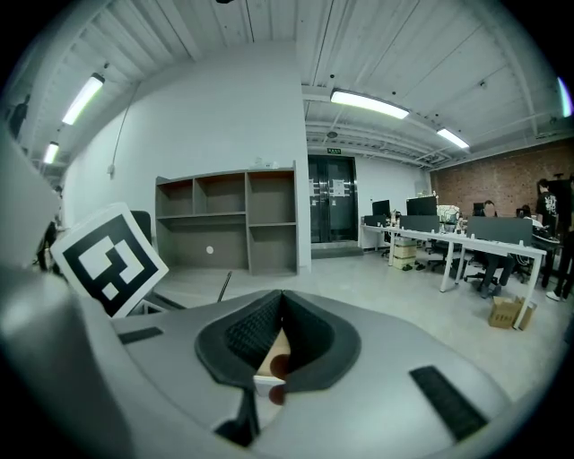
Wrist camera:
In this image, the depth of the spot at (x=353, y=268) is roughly 2.3 m.
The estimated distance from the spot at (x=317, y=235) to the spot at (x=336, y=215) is 0.7 m.
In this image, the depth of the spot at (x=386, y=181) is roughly 3.2 m.
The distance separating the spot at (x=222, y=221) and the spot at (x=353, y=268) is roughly 2.4 m.
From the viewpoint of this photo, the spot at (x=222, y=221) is 0.8 m away.
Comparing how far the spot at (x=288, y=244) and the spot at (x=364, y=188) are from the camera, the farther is the spot at (x=364, y=188).
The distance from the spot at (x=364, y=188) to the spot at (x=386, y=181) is 0.8 m.
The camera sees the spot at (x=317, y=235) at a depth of 3.5 m.
